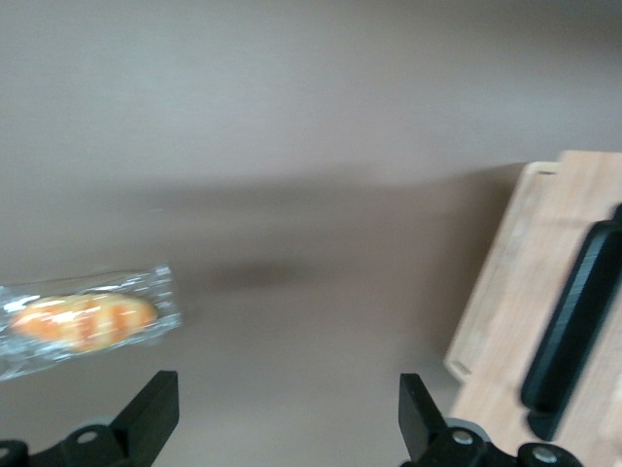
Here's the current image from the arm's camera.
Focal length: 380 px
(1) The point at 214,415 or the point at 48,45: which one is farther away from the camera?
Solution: The point at 214,415
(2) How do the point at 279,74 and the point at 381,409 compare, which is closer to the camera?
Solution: The point at 279,74
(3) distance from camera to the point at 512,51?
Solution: Approx. 517 mm
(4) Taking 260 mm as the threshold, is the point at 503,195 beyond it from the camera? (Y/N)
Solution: Y
